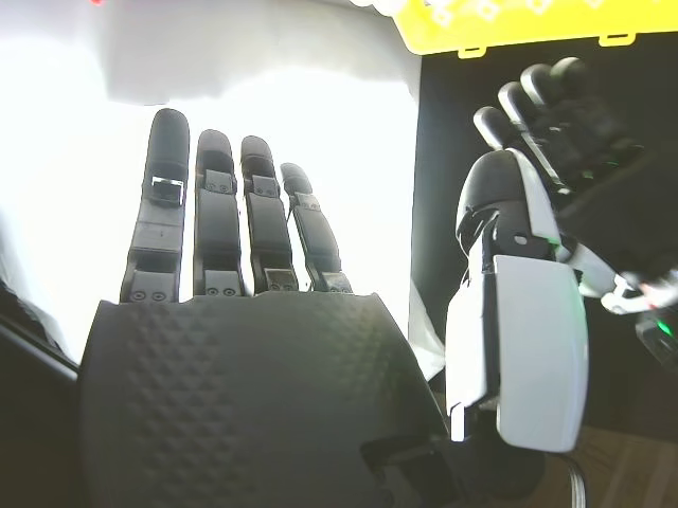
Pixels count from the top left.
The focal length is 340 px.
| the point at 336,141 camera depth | 47.4 cm. |
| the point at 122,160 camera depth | 33.5 cm. |
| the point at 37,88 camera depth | 28.0 cm. |
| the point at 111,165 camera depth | 33.0 cm. |
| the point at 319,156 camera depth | 46.4 cm. |
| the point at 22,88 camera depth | 27.4 cm. |
